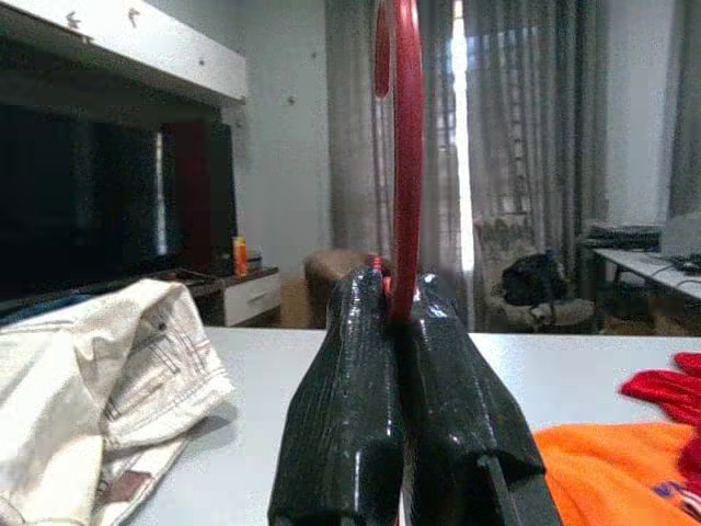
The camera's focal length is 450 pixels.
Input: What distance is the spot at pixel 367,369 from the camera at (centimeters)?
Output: 6.5
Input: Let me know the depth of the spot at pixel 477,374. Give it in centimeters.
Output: 6.5
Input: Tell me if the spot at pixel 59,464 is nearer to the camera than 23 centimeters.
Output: no
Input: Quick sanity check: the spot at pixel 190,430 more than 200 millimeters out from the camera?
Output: yes
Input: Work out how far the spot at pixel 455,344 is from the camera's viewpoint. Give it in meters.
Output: 0.069
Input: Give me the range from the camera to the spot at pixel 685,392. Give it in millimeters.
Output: 483
